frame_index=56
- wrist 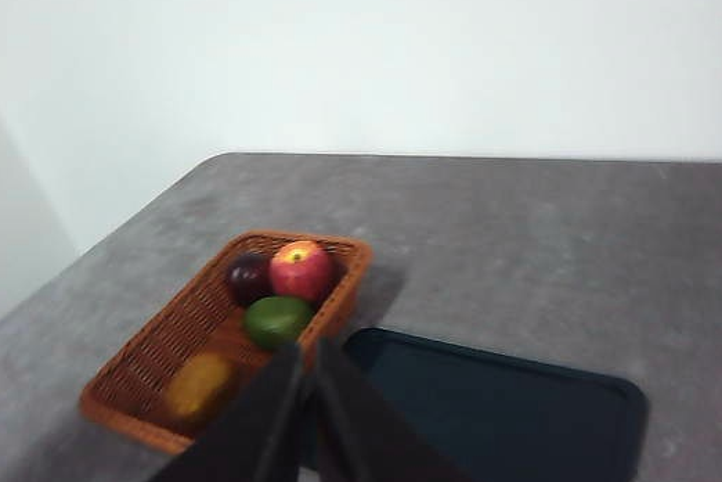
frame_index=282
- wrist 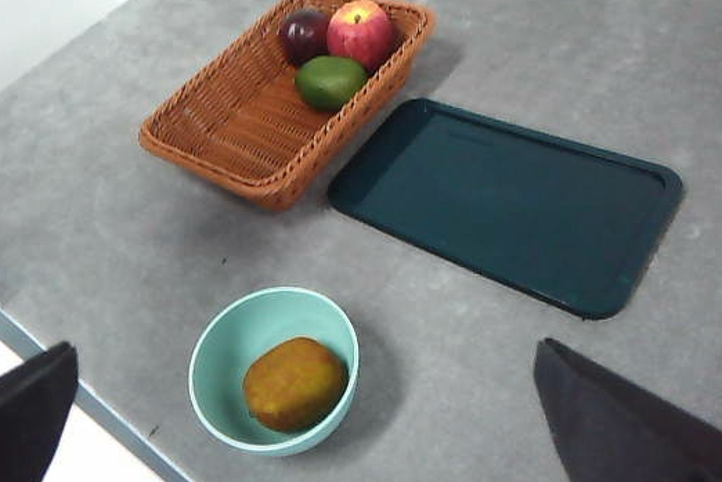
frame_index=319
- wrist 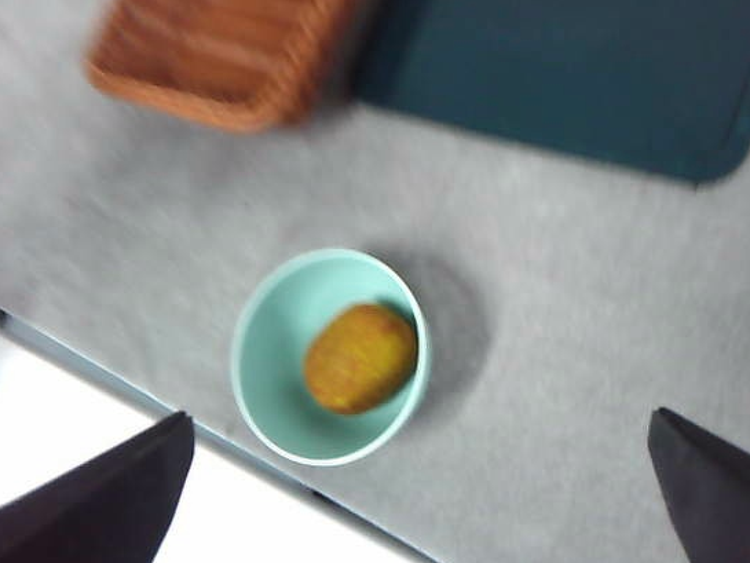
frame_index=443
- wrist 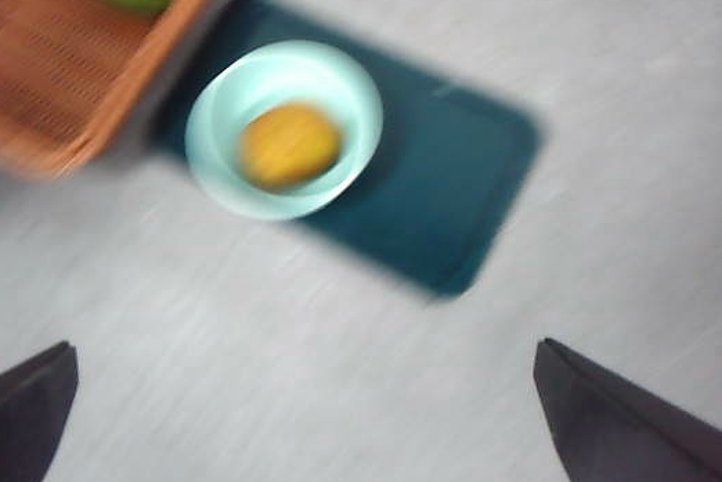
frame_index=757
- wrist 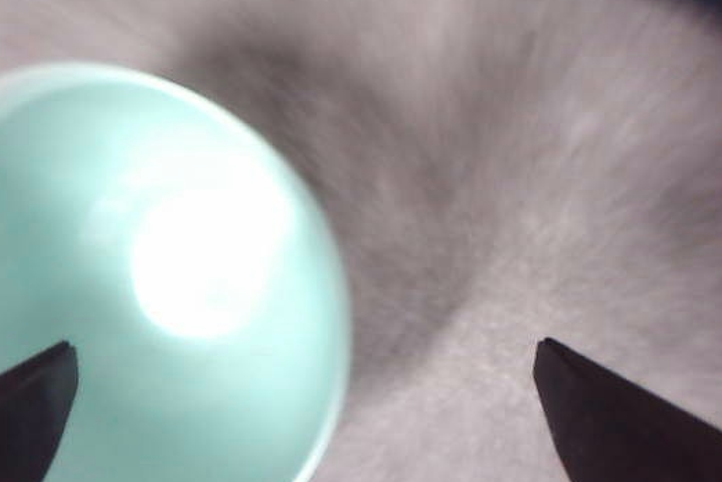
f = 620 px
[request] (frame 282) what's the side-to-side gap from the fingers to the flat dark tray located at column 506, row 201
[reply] right: 173 mm
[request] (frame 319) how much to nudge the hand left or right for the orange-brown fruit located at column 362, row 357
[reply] left: 34 mm
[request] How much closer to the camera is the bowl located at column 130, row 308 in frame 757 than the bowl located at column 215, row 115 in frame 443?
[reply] 234 mm
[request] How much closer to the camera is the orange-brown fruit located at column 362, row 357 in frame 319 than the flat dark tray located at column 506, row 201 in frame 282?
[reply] 188 mm
